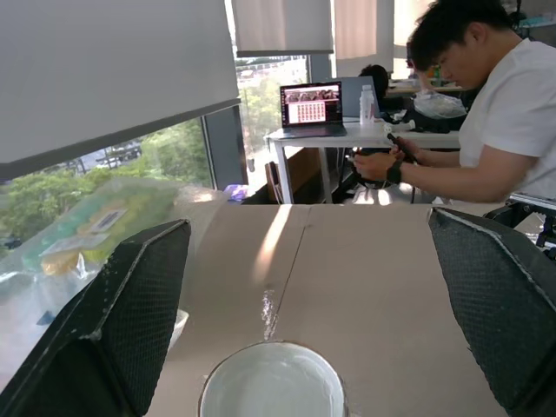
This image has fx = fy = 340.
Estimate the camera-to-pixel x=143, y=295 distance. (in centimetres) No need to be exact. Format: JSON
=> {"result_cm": 7}
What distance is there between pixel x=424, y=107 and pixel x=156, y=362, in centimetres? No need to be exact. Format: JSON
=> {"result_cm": 185}
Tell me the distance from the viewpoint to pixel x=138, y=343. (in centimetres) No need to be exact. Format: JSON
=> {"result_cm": 7}
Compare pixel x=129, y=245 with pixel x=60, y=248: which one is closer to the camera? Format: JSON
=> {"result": "pixel x=129, y=245"}
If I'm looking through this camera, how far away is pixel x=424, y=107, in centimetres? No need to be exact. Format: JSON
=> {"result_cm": 168}
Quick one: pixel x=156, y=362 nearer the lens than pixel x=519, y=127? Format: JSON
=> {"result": true}
